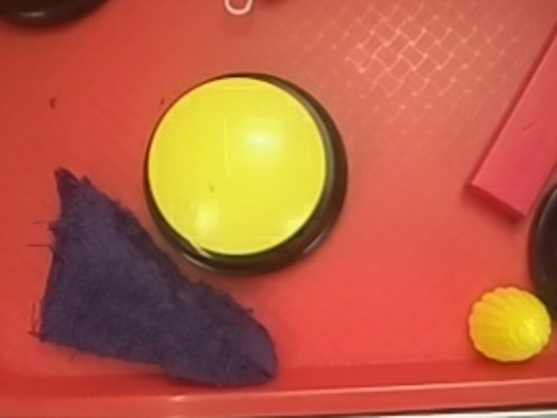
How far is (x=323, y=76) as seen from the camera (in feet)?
1.012

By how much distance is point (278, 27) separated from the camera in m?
0.313

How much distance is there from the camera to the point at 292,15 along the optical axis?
0.313 metres

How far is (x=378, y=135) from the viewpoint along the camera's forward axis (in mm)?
303

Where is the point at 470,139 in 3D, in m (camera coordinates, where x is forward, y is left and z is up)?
(0.299, -0.086, 0.032)

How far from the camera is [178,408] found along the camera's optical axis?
11.34 inches

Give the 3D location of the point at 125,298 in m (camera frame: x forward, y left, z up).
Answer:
(0.297, 0.066, -0.039)

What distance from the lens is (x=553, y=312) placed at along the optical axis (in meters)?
0.281

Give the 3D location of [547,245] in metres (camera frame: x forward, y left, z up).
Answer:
(0.277, -0.114, -0.015)

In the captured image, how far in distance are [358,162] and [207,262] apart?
80 mm

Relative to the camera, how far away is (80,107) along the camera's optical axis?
1.041 feet

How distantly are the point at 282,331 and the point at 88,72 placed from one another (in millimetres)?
147

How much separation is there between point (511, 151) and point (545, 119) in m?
0.021

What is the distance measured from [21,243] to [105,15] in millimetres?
111

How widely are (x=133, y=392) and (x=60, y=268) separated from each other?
0.064 m

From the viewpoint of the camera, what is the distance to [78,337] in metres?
0.302

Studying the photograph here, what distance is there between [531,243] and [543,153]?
4.0 cm

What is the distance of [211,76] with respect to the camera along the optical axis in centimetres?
31.3
